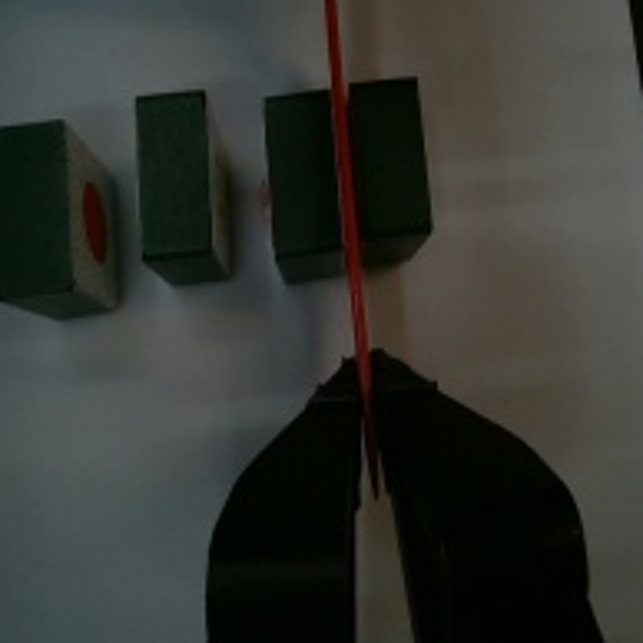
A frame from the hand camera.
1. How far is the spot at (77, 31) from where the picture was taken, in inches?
7
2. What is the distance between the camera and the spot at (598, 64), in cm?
17
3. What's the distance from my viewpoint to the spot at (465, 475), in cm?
8
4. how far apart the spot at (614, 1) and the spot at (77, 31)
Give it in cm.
19
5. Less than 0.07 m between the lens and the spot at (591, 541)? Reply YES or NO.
NO
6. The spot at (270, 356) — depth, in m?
0.16
